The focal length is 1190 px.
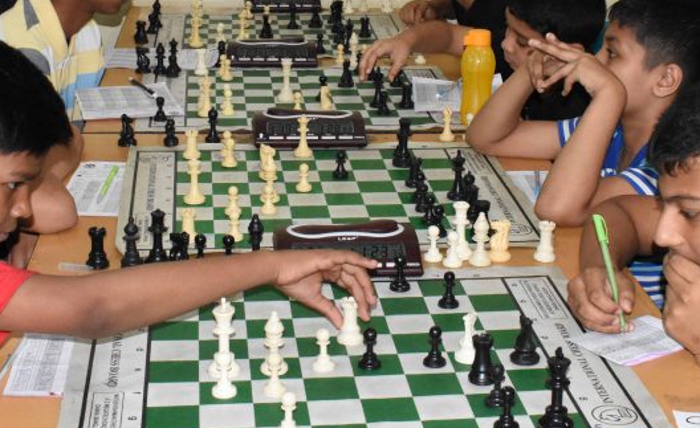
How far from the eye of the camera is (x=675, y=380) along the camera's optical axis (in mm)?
2072

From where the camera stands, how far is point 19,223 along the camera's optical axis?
262 centimetres

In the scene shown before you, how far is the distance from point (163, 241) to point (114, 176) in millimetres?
509

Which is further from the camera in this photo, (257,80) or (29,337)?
(257,80)

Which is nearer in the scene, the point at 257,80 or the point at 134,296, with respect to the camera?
the point at 134,296

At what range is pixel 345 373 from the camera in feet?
6.85

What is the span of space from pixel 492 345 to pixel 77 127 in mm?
1718

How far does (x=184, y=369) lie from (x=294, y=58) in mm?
2226

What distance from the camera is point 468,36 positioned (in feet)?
11.9

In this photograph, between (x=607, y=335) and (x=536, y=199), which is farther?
(x=536, y=199)

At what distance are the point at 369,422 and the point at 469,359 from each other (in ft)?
0.92

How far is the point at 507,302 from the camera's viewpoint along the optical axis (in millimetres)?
2371

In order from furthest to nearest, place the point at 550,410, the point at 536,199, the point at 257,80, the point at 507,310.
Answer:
the point at 257,80
the point at 536,199
the point at 507,310
the point at 550,410

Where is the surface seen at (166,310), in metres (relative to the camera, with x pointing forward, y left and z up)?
(2.04, 0.31, -0.17)

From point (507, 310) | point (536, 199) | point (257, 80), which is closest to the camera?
point (507, 310)

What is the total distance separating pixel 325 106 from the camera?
3.61 m

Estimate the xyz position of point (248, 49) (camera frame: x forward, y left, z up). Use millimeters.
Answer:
(4157, 355, 576)

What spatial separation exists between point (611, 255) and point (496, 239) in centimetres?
24

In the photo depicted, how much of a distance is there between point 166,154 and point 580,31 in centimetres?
128

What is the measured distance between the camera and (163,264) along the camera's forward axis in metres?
2.06

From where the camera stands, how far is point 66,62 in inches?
149

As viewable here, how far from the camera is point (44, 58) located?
11.7ft

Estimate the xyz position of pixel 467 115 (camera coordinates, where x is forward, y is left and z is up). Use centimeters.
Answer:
(357, -35, 29)
